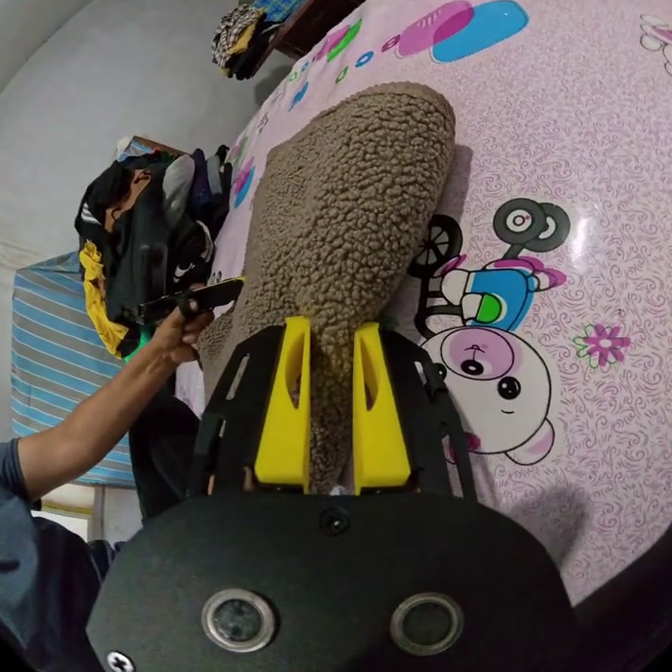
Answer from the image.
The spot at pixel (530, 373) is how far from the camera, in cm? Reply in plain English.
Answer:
Measured from the camera, the spot at pixel (530, 373) is 12 centimetres away.
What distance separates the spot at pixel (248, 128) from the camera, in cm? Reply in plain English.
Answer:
Measured from the camera, the spot at pixel (248, 128) is 90 centimetres away.
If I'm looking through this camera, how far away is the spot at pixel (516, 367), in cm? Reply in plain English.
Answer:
The spot at pixel (516, 367) appears at a camera distance of 13 centimetres.
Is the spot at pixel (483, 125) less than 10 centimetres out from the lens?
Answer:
Nope.
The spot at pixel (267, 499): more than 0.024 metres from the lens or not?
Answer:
Yep.
